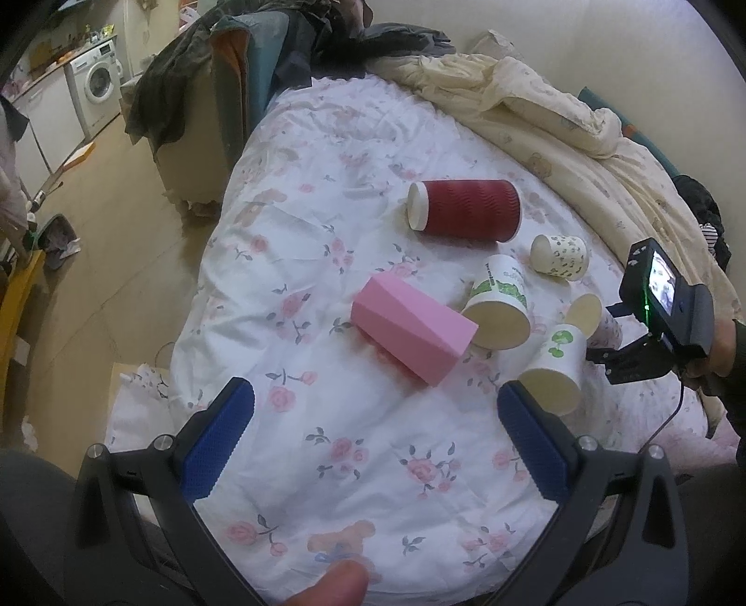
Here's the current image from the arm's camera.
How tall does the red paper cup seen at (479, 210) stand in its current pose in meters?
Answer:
About 0.073 metres.
